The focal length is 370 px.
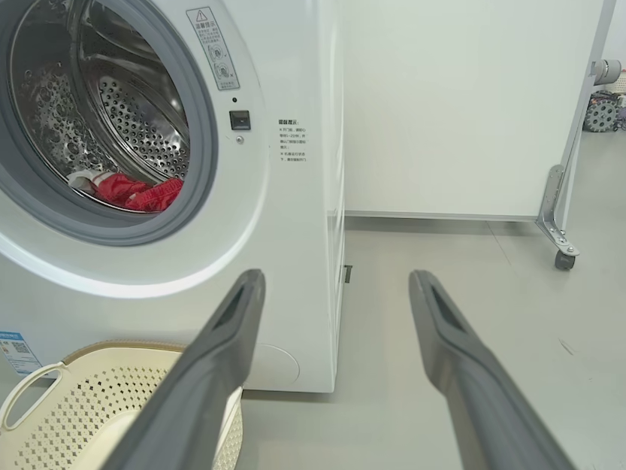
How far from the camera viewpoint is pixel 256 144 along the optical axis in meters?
0.407

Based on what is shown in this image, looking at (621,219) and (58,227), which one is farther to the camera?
(621,219)

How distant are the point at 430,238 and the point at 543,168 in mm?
339

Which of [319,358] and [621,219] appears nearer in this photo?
[319,358]

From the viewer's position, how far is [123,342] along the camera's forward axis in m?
0.541

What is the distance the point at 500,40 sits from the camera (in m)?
0.808

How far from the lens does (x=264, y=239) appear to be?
1.464 feet

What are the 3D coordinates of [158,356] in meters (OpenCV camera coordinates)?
(-0.226, 0.178, 0.538)

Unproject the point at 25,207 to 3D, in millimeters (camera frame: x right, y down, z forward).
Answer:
(-372, -35, 477)

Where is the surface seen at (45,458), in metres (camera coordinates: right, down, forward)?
(-0.350, 0.292, 0.466)

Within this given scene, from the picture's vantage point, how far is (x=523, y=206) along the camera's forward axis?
1.006m

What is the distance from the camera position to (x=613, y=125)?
7.026 feet

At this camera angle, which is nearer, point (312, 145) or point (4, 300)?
point (312, 145)

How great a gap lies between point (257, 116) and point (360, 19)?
1.924 feet

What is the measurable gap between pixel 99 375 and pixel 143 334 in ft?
0.302

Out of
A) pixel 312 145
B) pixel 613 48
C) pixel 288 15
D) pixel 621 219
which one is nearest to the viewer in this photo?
pixel 288 15

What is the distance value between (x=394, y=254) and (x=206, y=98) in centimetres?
70.9

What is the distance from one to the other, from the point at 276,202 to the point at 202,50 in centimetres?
16.9

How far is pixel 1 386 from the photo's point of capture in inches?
25.49

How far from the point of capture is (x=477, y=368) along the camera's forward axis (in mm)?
70

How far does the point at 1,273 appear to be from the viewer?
51.4 cm

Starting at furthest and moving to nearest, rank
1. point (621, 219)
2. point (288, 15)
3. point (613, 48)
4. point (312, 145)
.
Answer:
point (613, 48) → point (621, 219) → point (312, 145) → point (288, 15)

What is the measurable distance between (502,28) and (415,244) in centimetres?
54.7
